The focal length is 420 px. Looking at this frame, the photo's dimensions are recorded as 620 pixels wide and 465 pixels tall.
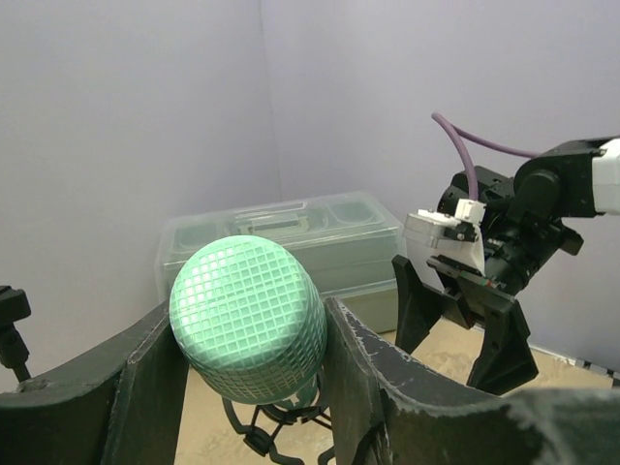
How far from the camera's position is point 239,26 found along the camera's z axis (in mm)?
836

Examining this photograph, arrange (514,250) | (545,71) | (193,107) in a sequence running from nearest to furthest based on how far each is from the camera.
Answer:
(514,250), (545,71), (193,107)

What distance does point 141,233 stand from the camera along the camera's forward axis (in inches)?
29.69

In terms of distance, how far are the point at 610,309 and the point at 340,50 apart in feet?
2.04

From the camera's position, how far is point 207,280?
10.7cm

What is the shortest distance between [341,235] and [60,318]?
0.48 m

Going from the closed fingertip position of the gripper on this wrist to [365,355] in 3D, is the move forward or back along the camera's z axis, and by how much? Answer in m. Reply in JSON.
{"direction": "back", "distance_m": 0.057}

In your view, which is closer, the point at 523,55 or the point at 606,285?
the point at 523,55

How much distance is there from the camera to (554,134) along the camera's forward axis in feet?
2.04

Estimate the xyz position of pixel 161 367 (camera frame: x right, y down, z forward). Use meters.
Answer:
(-0.035, 0.032, 0.095)

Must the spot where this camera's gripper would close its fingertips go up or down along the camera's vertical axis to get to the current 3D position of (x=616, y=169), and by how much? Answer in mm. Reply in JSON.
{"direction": "up", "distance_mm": 75}

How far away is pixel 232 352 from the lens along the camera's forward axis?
0.327 ft

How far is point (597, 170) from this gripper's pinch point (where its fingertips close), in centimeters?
33.2

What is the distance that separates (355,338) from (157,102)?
0.73 metres

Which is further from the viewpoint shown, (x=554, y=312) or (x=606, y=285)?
(x=554, y=312)

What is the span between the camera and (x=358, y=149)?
33.12 inches

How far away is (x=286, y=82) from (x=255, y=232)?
37.9 cm

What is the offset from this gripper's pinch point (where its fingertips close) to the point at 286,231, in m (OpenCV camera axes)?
(-0.023, -0.028, 0.548)

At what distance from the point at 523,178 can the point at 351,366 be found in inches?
14.28

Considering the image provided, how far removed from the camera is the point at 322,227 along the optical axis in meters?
0.69

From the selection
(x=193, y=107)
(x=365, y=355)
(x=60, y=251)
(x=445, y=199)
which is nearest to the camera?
(x=365, y=355)

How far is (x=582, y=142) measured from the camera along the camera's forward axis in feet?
1.25

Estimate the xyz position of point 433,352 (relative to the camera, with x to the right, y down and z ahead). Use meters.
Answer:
(0.208, 0.202, 0.721)

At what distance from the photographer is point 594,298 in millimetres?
684

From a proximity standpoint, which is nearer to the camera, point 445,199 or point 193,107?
point 445,199

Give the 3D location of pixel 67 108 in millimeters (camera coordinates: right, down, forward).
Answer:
(-372, -191, 612)

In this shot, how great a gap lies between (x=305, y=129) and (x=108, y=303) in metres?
0.53
